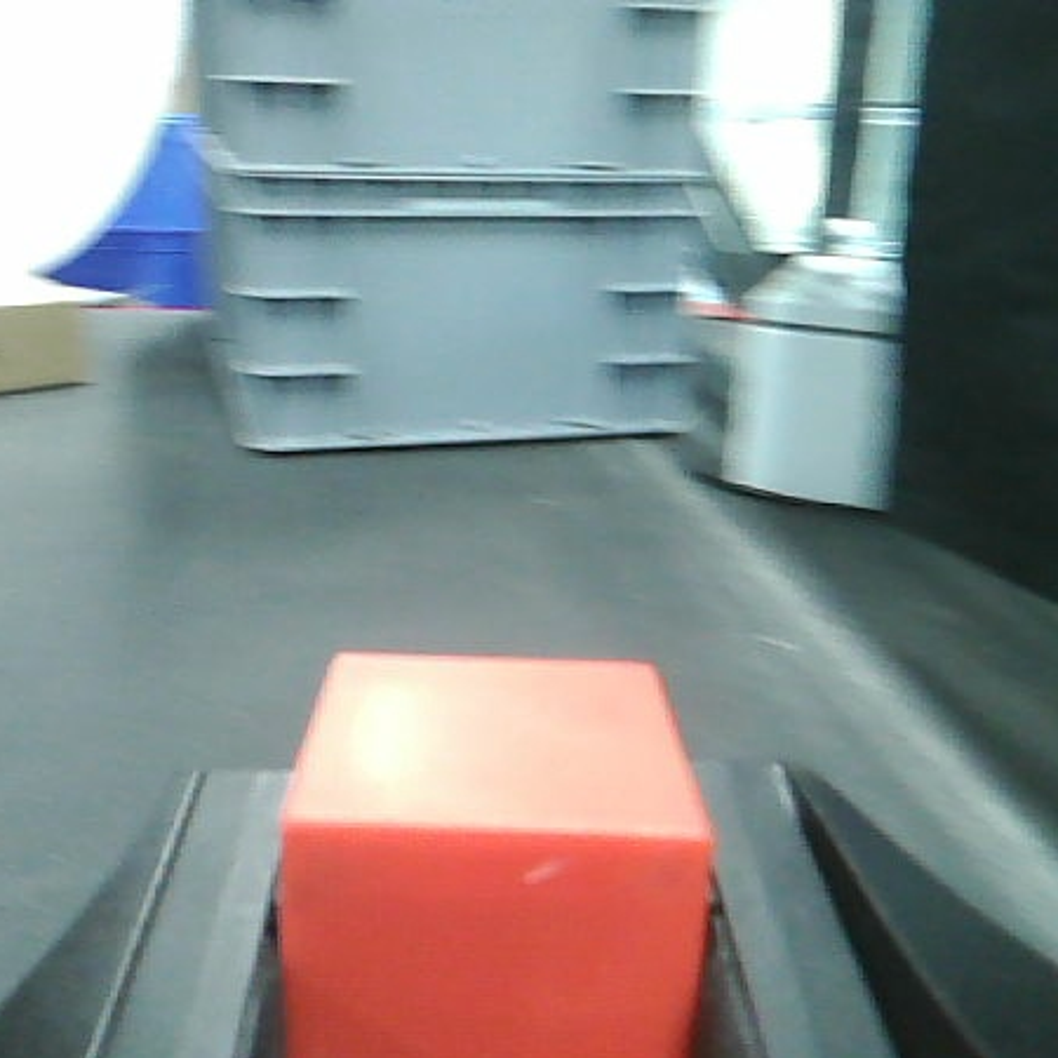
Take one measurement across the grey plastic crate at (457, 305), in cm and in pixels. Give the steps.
Physical span ≈ 21.4 cm
Edge pixels: (457, 179), (457, 440)
Apparent span = 440 - 179 = 261 px
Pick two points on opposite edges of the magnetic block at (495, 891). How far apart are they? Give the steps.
Physical span ≈ 3.3 cm
Edge pixels: (278, 891), (711, 891)
Apparent span = 711 - 278 = 433 px
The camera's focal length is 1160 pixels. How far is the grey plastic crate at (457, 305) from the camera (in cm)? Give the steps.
Depth = focal length * physical span / apparent span = 1160 * 21.4 / 261 = 95.1 cm
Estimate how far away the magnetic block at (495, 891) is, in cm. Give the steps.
Depth = focal length * physical span / apparent span = 1160 * 3.3 / 433 = 8.8 cm
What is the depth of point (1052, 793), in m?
0.552
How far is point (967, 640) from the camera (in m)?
0.697
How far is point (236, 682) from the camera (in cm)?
61.8
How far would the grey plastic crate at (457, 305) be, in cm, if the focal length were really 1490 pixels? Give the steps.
Depth = focal length * physical span / apparent span = 1490 * 21.4 / 261 = 122.2 cm
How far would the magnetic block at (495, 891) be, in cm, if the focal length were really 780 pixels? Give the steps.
Depth = focal length * physical span / apparent span = 780 * 3.3 / 433 = 5.9 cm
